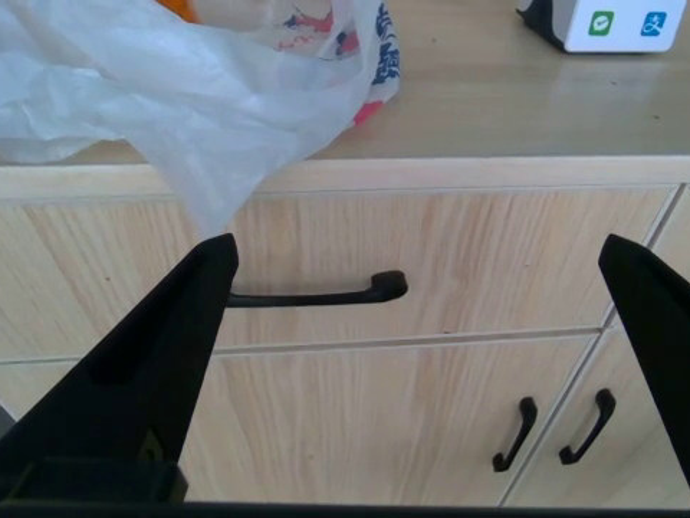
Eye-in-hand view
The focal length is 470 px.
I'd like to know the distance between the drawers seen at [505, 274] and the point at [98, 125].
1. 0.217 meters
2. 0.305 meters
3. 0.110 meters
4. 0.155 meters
1. 0.217 meters

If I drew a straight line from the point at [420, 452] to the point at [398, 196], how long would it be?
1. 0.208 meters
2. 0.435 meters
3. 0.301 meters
3. 0.301 meters

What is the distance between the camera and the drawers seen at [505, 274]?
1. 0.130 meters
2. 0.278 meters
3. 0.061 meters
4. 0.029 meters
2. 0.278 meters

